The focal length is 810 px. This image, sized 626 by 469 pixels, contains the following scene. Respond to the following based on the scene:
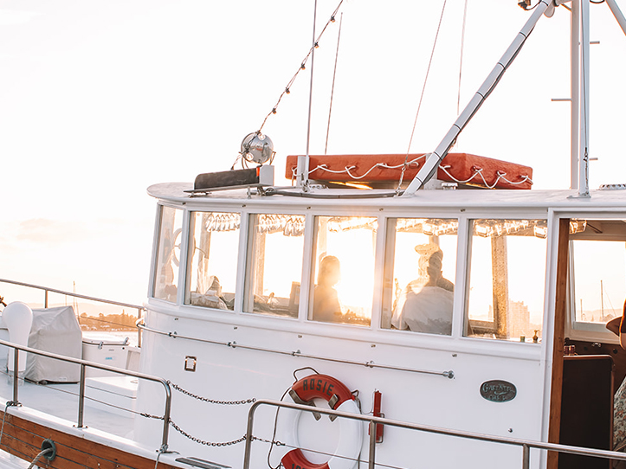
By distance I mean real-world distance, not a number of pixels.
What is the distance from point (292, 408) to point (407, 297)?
1083 mm

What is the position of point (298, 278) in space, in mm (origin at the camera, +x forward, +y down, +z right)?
(5981, 323, -108)

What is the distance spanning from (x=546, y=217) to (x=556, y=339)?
29.7 inches

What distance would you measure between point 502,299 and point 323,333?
1.29 metres

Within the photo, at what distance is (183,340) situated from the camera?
259 inches

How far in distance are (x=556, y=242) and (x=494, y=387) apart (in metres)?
0.97

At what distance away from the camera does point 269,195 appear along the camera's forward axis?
6218mm

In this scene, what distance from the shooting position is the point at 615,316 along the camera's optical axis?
6520 mm

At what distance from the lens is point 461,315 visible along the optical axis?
17.0 ft

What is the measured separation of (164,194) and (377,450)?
2867mm

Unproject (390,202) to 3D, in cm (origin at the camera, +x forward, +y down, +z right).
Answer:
(548, -22, 53)

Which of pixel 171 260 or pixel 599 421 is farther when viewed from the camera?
pixel 171 260

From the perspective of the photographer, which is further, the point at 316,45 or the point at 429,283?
the point at 316,45

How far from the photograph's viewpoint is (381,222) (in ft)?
18.3

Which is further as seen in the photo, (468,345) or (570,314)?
(570,314)

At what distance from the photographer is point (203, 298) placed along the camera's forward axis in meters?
6.57

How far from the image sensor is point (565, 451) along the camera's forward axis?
3929 mm

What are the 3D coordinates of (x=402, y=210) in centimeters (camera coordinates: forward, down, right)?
(552, -16, 61)

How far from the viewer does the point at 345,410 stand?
540cm

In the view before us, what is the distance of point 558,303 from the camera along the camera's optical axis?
16.1ft

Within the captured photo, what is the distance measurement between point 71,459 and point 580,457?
13.0 ft
